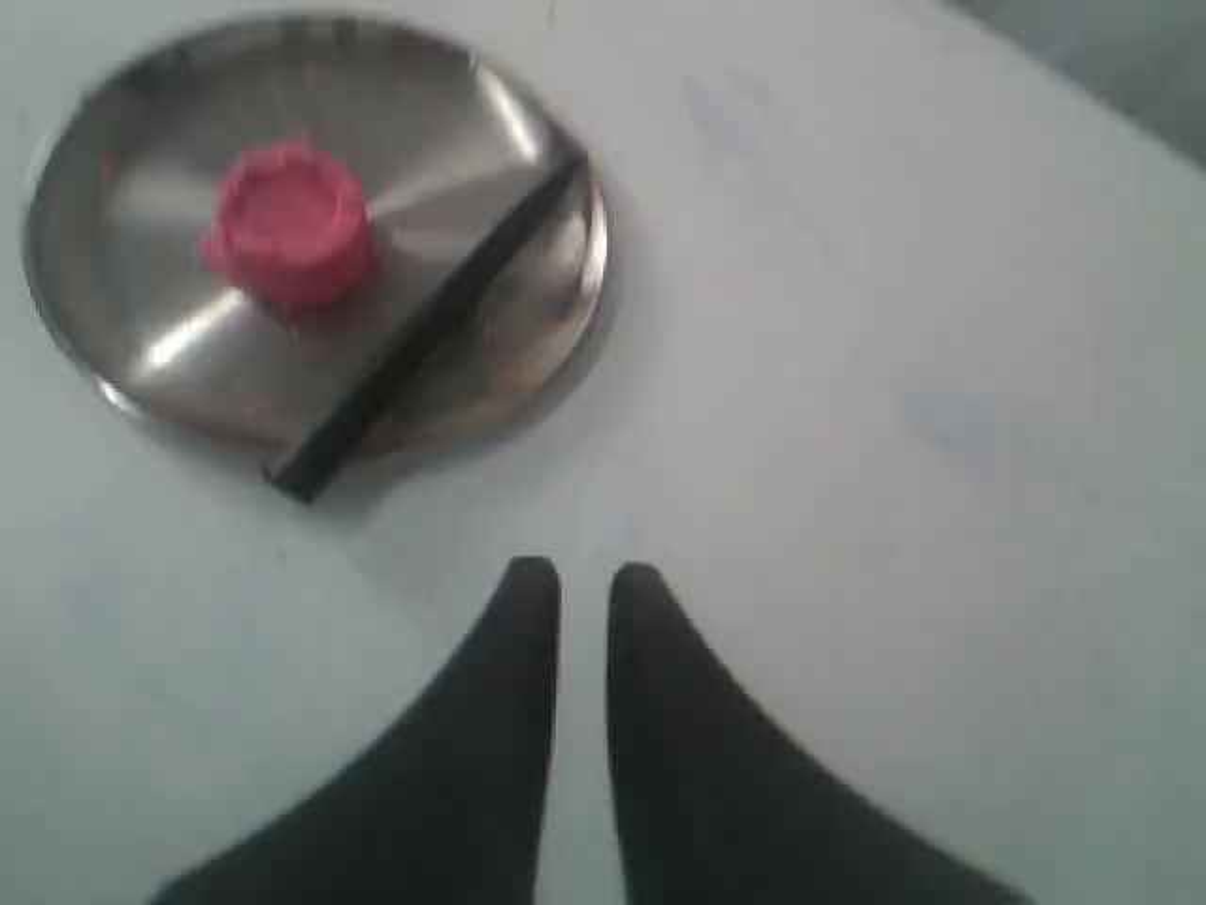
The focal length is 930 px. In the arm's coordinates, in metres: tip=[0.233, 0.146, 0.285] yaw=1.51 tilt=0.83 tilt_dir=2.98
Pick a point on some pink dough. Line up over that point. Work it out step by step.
Pink dough: pixel (289, 225)
Spot straight below the gripper: (503, 807)
Offset right in the image ≈ -0.117 m
Offset up in the image ≈ 0.251 m
Image right, in the arm's axes = (cos(yaw), sin(yaw)) = (cos(1.51), sin(1.51)) = (0.061, 0.998)
Image up, in the arm's axes = (-sin(yaw), cos(yaw)) = (-0.998, 0.061)
Move = offset right · image right + offset up · image up = -0.117 · (0.061, 0.998) + 0.251 · (-0.998, 0.061) = (-0.258, -0.101) m
Goal = tip + move = (0.233, 0.146) + (-0.258, -0.101) = (-0.025, 0.045) m
Length of the move = √((-0.258)² + (-0.101)²) = 0.277 m
Lined up before the move (within 0.02 m)? 0.277 ≥ 0.02, so no
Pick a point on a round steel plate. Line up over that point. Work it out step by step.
Round steel plate: pixel (132, 283)
Spot straight below the gripper: (503, 807)
Offset right in the image ≈ -0.197 m
Offset up in the image ≈ 0.237 m
Image right, in the arm's axes = (cos(yaw), sin(yaw)) = (cos(1.51), sin(1.51)) = (0.061, 0.998)
Image up, in the arm's axes = (-sin(yaw), cos(yaw)) = (-0.998, 0.061)
Move = offset right · image right + offset up · image up = -0.197 · (0.061, 0.998) + 0.237 · (-0.998, 0.061) = (-0.249, -0.182) m
Goal = tip + move = (0.233, 0.146) + (-0.249, -0.182) = (-0.016, -0.036) m
Length of the move = √((-0.249)² + (-0.182)²) = 0.308 m
Lined up before the move (within 0.02 m)? 0.308 ≥ 0.02, so no
